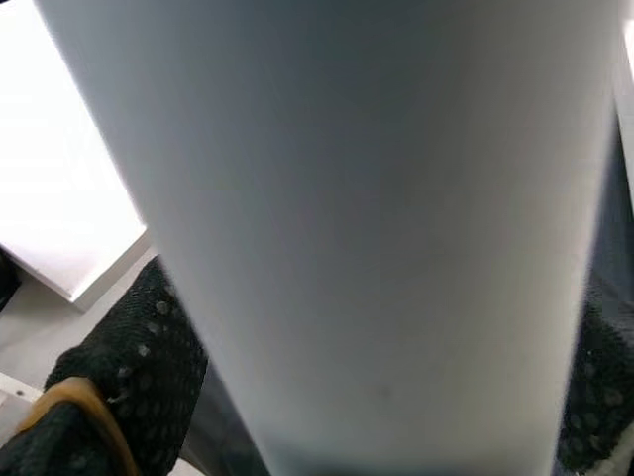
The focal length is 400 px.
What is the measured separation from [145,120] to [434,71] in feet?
0.106

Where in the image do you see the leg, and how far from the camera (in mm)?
[375, 228], 44 mm

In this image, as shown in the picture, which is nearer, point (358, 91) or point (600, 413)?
point (358, 91)

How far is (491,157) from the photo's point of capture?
0.138ft

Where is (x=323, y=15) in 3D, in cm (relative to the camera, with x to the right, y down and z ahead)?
(0.1, -1.9, 3.4)

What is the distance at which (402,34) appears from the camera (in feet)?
0.117

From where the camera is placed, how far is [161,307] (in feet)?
0.206

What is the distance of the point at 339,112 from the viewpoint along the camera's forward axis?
0.039m

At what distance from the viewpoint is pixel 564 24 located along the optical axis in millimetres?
38

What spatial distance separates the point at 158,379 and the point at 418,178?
49 mm

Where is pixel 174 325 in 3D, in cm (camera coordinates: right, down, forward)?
(-2.3, 1.5, 6.3)

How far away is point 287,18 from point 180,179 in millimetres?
23

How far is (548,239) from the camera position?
49 mm

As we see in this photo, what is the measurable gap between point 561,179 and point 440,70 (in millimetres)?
20

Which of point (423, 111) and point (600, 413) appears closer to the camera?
point (423, 111)

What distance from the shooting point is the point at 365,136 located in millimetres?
40

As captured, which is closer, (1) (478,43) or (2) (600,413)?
(1) (478,43)

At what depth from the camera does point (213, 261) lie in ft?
0.172
